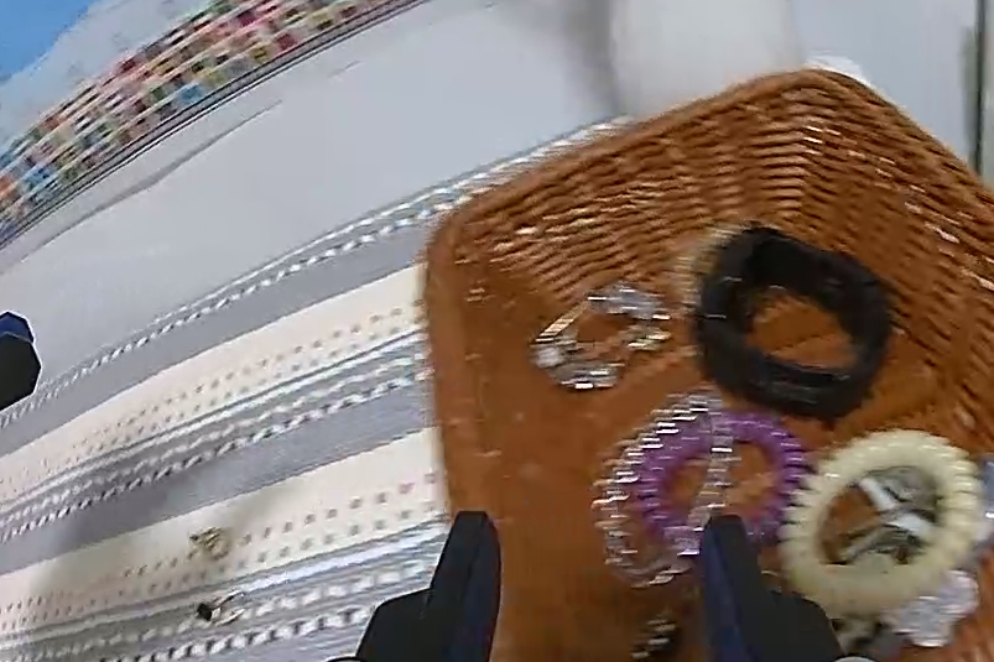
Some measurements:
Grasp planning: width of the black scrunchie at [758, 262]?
About 6.1 centimeters

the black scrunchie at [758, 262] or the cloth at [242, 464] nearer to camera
The black scrunchie

